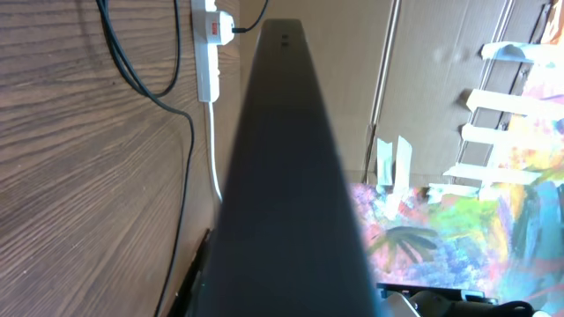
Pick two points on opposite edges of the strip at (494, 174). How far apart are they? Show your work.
Physical size ≈ 31.6 cm
Endpoints: (449, 169), (535, 180)
Size in pixels = √((535 − 449)² + (180 − 169)²) = 87 px
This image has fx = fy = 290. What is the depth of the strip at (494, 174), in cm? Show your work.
Distance from the camera = focal length × physical size ÷ size in pixels = 290 × 31.6 ÷ 87 = 105.3 cm
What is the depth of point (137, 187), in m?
0.328
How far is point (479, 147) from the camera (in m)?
0.980
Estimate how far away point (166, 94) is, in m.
0.384
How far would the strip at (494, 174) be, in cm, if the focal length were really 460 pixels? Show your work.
Distance from the camera = focal length × physical size ÷ size in pixels = 460 × 31.6 ÷ 87 = 167.1 cm
